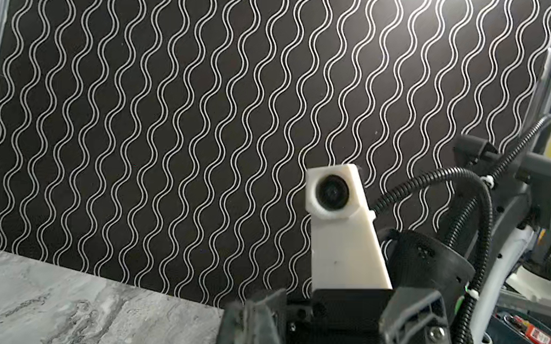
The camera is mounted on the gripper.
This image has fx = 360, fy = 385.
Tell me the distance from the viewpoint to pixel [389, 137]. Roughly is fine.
About 27 in.
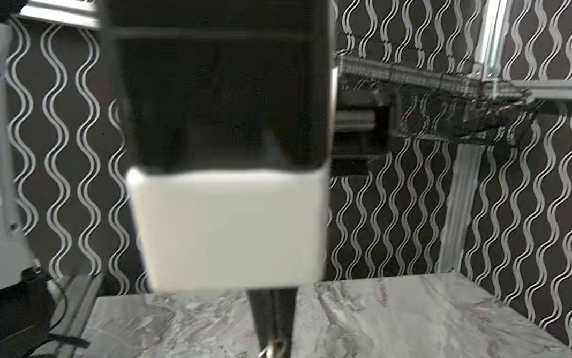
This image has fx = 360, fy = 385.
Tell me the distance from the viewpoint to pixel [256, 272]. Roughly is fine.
About 2 in.
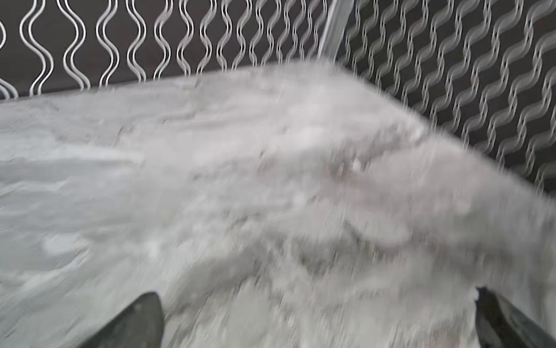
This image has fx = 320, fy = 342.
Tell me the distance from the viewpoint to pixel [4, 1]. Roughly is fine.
About 16 in.
